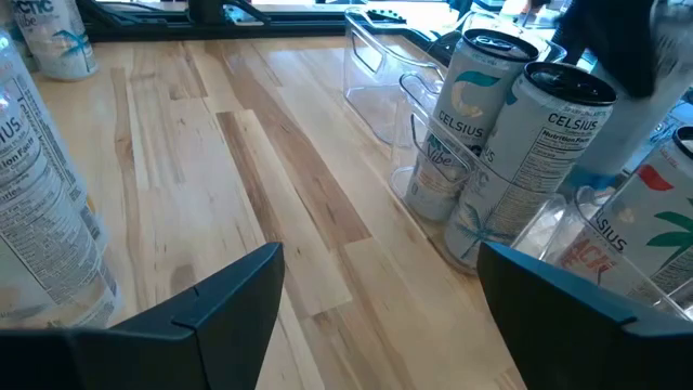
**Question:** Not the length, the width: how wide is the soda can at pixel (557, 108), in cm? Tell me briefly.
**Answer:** The soda can at pixel (557, 108) is approximately 5.5 centimeters in width.

